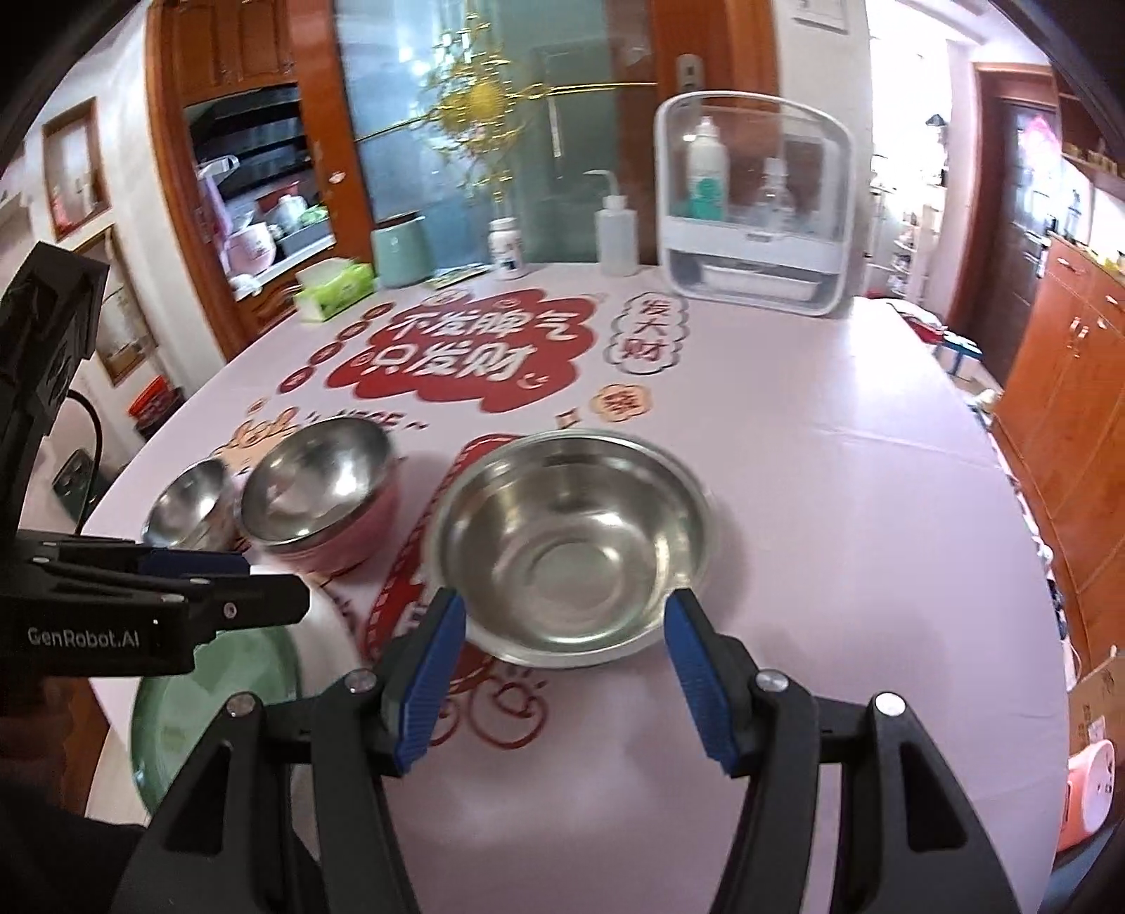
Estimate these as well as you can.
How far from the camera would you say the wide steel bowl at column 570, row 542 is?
It's 269 millimeters away.
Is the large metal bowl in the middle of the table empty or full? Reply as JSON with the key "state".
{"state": "empty"}
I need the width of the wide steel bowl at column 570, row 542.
I'd say 145 millimeters.
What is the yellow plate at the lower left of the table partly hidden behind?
The plate at the lower left is green, not yellow, and it is partly hidden behind the black gripper.
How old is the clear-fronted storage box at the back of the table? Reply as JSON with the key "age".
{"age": "can't tell from the photo"}
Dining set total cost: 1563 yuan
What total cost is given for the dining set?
1563 yuan
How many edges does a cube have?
12 edges
